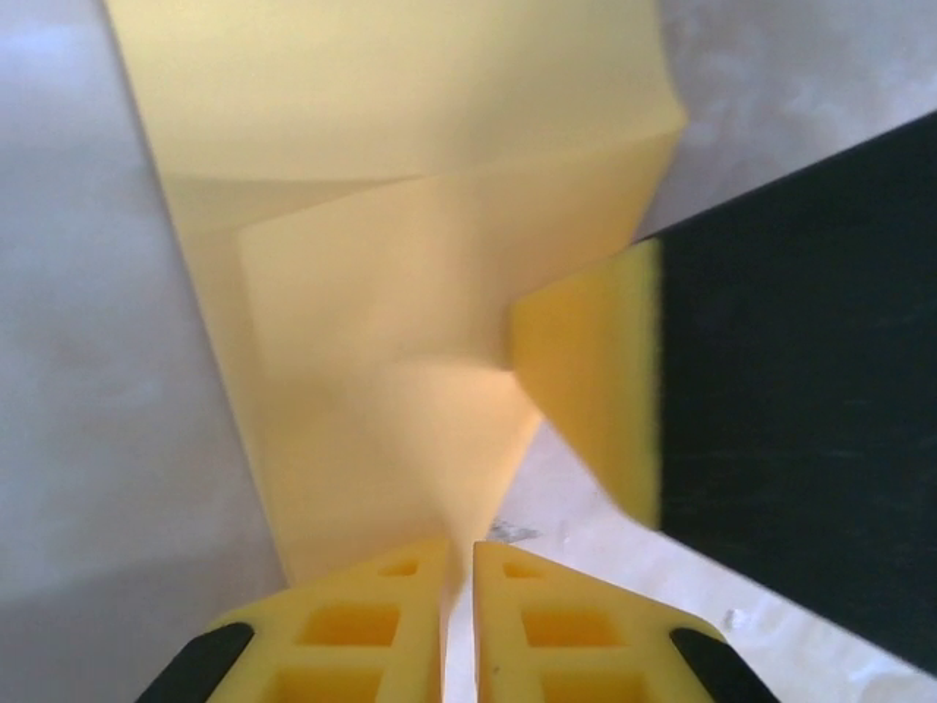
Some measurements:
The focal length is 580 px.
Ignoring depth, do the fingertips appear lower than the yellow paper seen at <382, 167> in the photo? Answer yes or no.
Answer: Yes.
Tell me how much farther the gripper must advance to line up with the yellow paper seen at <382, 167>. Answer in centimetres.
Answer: Roughly 2.2 cm ahead of the tips.
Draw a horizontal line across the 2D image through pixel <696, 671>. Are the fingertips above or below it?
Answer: The fingertips appear above pixel <696, 671> in the 2D image.
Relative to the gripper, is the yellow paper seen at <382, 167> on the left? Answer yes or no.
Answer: yes
